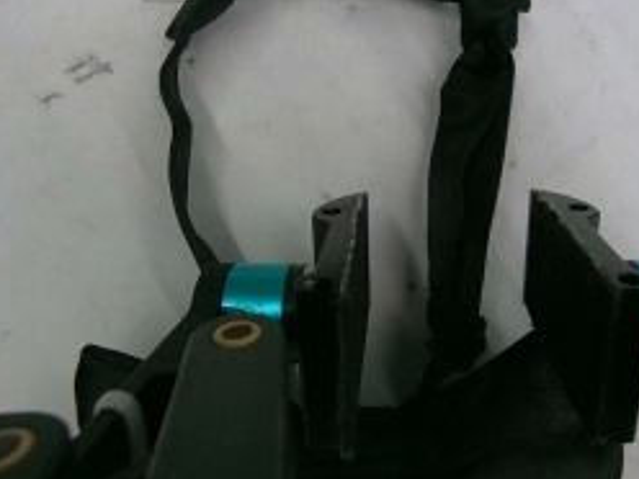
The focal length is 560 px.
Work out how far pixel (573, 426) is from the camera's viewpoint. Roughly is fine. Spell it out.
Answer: eight centimetres
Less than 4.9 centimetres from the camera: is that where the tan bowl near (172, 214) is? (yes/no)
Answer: no tan bowl visible
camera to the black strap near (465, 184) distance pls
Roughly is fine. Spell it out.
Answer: eleven centimetres
